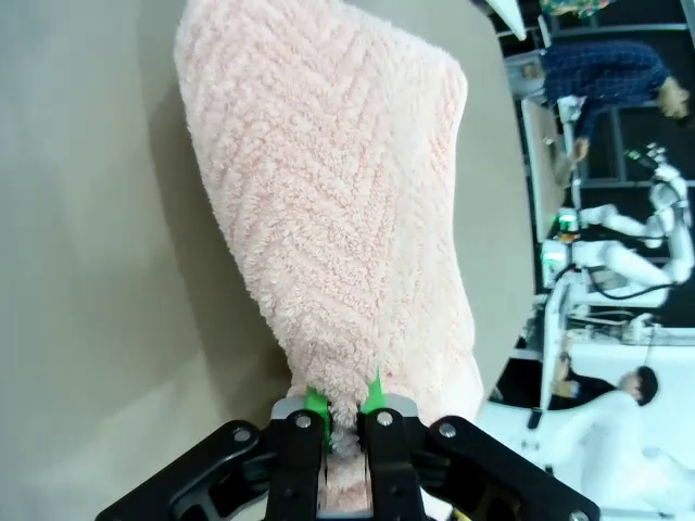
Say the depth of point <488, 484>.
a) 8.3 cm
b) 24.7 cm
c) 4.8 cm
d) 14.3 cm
a)
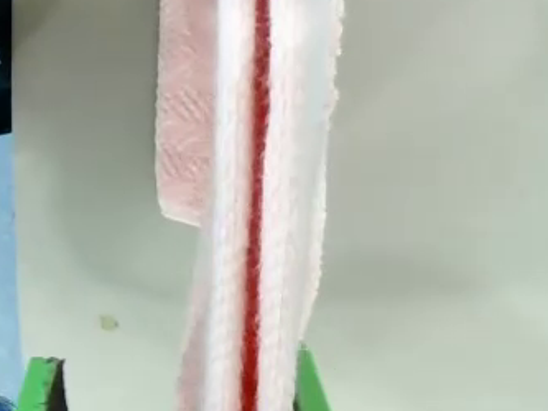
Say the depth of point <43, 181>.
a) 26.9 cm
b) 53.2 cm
b)
